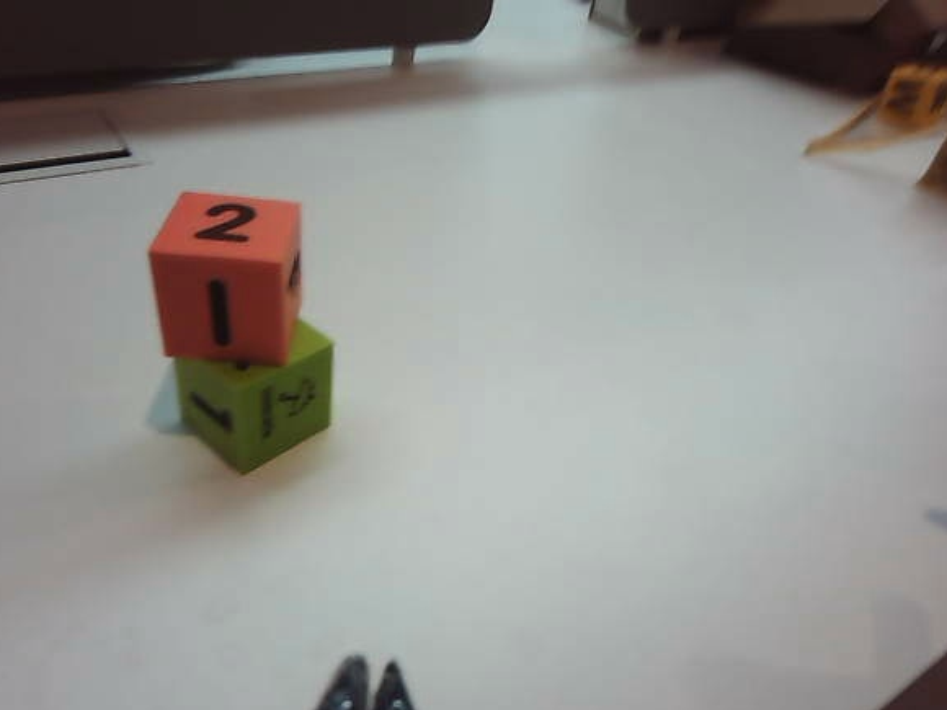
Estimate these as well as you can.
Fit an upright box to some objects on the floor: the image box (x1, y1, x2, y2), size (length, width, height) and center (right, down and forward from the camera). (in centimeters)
green cube: [175, 320, 333, 473]; [5.6, 4.7, 5.0]; [-10.0, 1.7, 33.7] cm

